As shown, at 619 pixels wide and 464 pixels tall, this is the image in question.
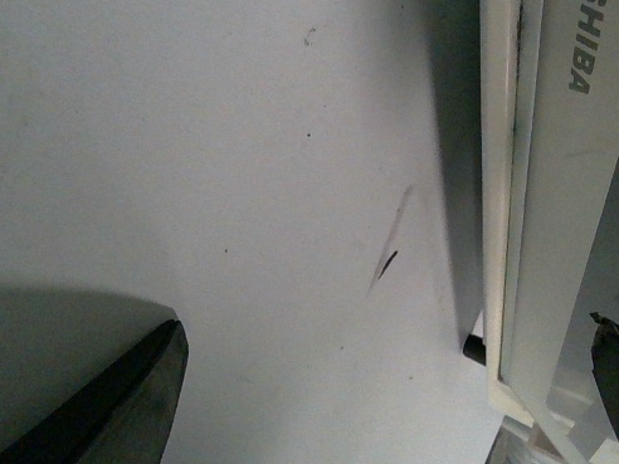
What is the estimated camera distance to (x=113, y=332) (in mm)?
90

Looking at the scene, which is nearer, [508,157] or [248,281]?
[248,281]

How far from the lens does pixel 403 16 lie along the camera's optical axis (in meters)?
0.129

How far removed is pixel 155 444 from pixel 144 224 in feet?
0.126

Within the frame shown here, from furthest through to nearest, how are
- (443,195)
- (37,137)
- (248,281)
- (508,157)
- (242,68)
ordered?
1. (443,195)
2. (508,157)
3. (248,281)
4. (242,68)
5. (37,137)

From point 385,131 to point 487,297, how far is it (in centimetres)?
11.8

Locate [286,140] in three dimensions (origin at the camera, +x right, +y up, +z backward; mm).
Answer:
(-5, 20, -108)

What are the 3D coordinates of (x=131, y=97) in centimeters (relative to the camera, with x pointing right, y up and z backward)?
(-2.7, 2.0, -7.7)

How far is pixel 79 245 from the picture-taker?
3.13 inches

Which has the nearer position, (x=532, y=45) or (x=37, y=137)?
(x=37, y=137)

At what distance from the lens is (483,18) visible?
0.119m

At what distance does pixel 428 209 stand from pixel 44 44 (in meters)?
0.158

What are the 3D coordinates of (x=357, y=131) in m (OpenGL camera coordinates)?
(0.013, 0.026, -0.131)

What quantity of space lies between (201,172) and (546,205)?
0.115 metres

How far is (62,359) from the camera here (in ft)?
0.276

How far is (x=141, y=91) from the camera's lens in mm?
77

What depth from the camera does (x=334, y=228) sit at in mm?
139

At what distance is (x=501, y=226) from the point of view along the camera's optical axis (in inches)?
7.07

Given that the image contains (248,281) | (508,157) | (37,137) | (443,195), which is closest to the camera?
(37,137)

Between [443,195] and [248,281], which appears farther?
[443,195]

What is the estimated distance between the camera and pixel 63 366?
84 millimetres

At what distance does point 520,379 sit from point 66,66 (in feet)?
0.901
